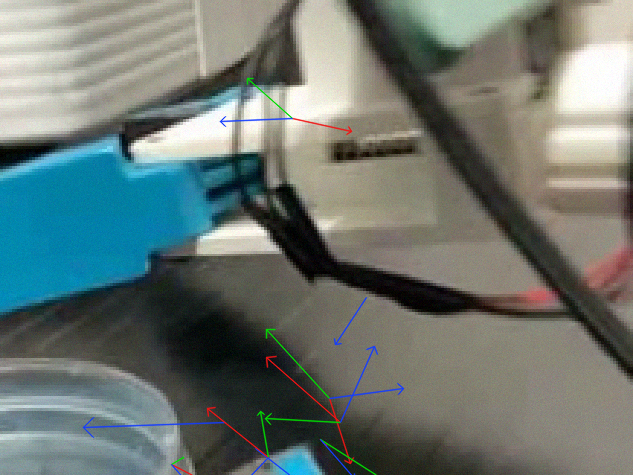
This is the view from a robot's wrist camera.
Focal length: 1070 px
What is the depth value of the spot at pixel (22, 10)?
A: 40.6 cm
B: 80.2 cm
A
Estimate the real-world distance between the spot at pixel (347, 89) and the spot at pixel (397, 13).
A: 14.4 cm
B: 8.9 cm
B
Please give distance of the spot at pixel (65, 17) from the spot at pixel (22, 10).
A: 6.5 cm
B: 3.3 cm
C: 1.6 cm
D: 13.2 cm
C
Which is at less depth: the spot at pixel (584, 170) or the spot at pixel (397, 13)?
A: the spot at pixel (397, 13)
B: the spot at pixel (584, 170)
A
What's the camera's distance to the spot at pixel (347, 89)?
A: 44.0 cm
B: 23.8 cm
B
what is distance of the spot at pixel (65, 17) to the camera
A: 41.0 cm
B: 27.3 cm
A
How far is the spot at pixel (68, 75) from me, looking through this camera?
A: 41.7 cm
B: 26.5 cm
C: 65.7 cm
A
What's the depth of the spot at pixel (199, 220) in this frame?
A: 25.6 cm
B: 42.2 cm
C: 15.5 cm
A
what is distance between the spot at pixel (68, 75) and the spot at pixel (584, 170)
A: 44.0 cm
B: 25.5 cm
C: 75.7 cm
B
